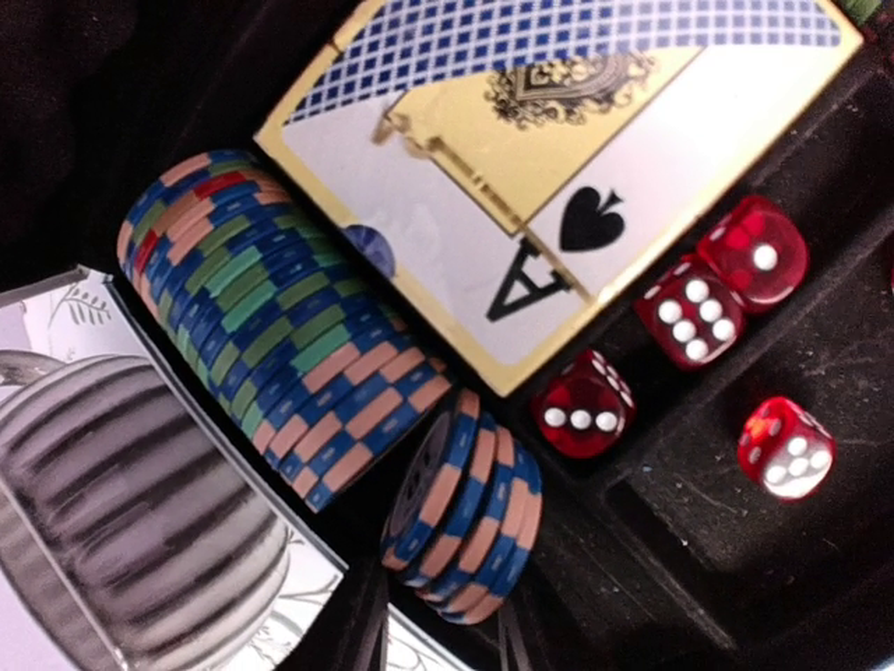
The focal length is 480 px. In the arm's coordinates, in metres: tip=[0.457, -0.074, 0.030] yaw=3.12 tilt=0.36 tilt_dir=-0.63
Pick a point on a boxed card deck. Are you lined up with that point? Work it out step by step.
Boxed card deck: pixel (545, 168)
Where the gripper would land: (444, 570)
Gap right in the picture ~ 0.017 m
Gap up in the picture ~ 0.079 m
Picture right, in the arm's axes = (cos(yaw), sin(yaw)) = (cos(3.12), sin(3.12)) = (-1.000, 0.022)
Picture up, in the arm's axes = (-sin(yaw), cos(yaw)) = (-0.022, -1.000)
Move = gap right * picture right + gap up * picture up = 0.017 * (-1.000, 0.022) + 0.079 * (-0.022, -1.000) = (-0.019, -0.079) m
Target = tip + move = (0.457, -0.074) + (-0.019, -0.079) = (0.438, -0.153) m
Length of the move = sqrt((-0.019)**2 + (-0.079)**2) = 0.081 m
Lined up (within 0.02 m)? 0.081 >= 0.02, so no
